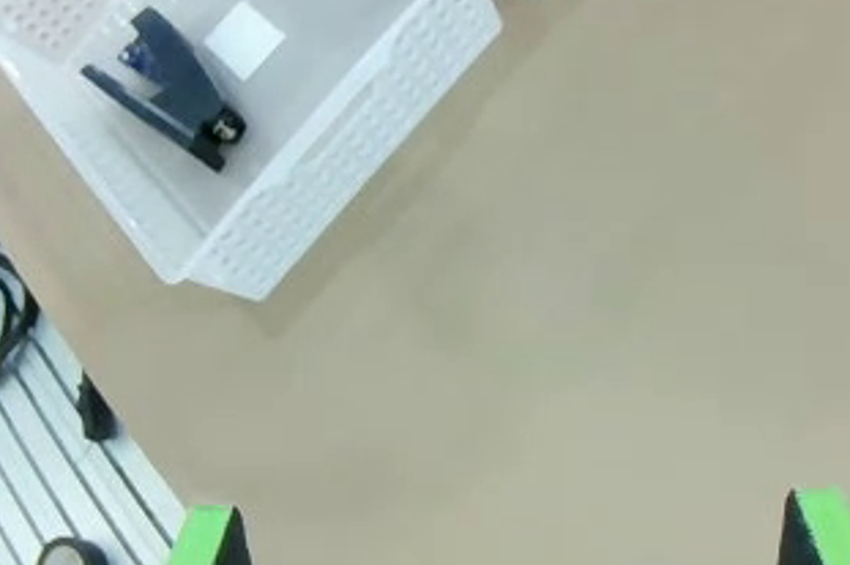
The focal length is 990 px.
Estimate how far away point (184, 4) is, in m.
0.60
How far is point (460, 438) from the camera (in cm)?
44.0
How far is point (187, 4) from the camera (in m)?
0.60
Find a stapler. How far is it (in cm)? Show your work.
Location: (187, 110)
Edges: (148, 124), (197, 62)
Size in the image = √((197 - 148)² + (124 - 62)²) = 79 px
True size ≈ 4.5 cm
Distance = focal length × true size / size in the image = 990 × 4.5 / 79 = 56.4 cm
